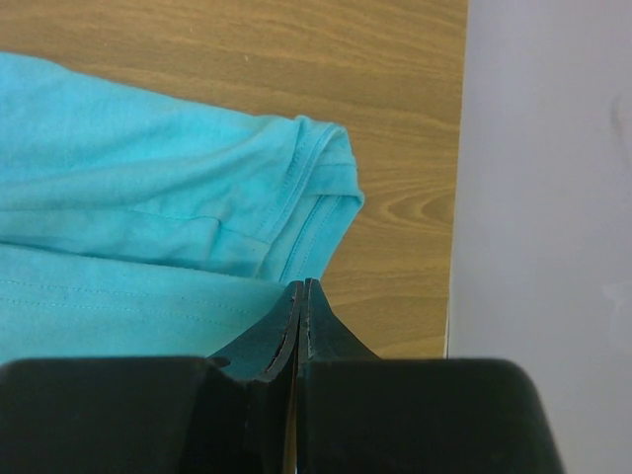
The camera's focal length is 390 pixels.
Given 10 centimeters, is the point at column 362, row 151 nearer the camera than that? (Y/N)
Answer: N
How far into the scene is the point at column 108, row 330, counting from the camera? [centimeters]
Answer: 17.0 centimeters
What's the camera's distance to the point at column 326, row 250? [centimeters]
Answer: 22.0 centimeters
